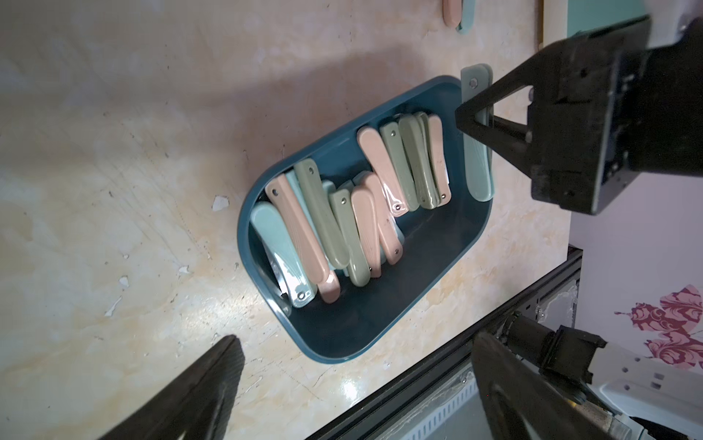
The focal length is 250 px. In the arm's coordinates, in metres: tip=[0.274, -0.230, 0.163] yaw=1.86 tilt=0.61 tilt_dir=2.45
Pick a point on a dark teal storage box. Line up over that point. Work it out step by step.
Dark teal storage box: pixel (335, 330)
Going straight down, the gripper lands at: (277, 261)
Gap right in the picture ≈ 0.047 m
Gap up in the picture ≈ -0.066 m
Picture right, in the arm's axes = (cos(yaw), sin(yaw)) = (cos(1.86), sin(1.86)) = (-0.285, 0.958)
Picture up, in the arm's axes = (-sin(yaw), cos(yaw)) = (-0.958, -0.285)
Move = gap right × picture right + gap up × picture up = 0.047 × (-0.285, 0.958) + (-0.066) × (-0.958, -0.285) = (0.050, 0.064) m
New position = tip + move = (0.274, -0.230) + (0.050, 0.064) = (0.324, -0.166) m
Length of the move = √(0.050² + 0.064²) = 0.081 m
Lined up already (within 0.02 m)? 0.081 ≥ 0.02, so no
